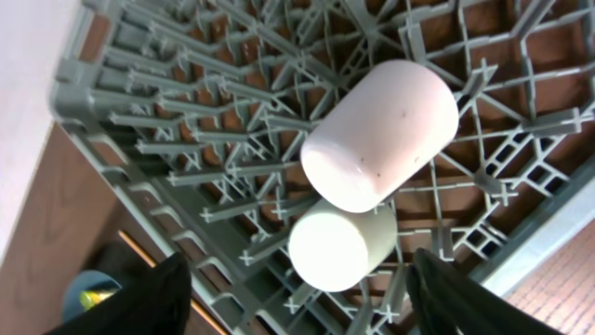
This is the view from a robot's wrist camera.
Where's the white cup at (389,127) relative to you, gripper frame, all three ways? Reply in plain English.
The fingertips will meet the white cup at (389,127) after a gripper-frame move of 0.053 m to the right, 0.020 m up and 0.095 m forward.
